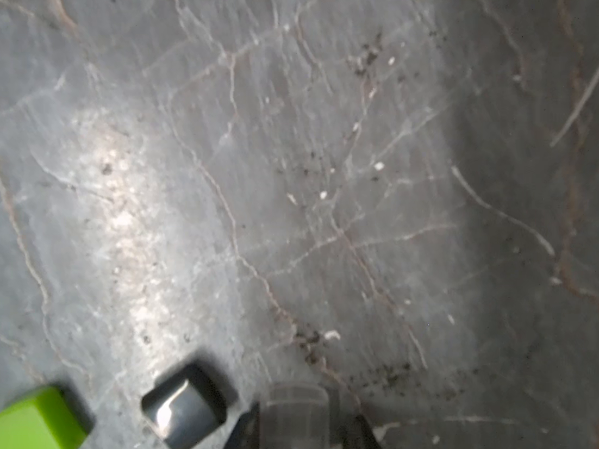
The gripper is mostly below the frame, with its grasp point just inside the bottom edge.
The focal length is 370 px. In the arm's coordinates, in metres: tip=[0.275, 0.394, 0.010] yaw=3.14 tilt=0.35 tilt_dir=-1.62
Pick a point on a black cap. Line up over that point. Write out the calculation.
Black cap: at (186, 412)
Spot straight below the gripper: (310, 428)
Gap right in the picture ≈ -0.031 m
Gap up in the picture ≈ 0.007 m
Picture right, in the arm's axes = (cos(yaw), sin(yaw)) = (cos(3.14), sin(3.14)) = (-1.000, 0.002)
Picture up, in the arm's axes = (-sin(yaw), cos(yaw)) = (-0.002, -1.000)
Move = gap right · picture right + gap up · picture up = -0.031 · (-1.000, 0.002) + 0.007 · (-0.002, -1.000) = (0.031, -0.007) m
Goal = tip + move = (0.275, 0.394) + (0.031, -0.007) = (0.306, 0.387) m
Distance to move = √(0.031² + (-0.007)²) = 0.032 m
Lined up before the move (within 0.02 m)? 0.032 ≥ 0.02, so no
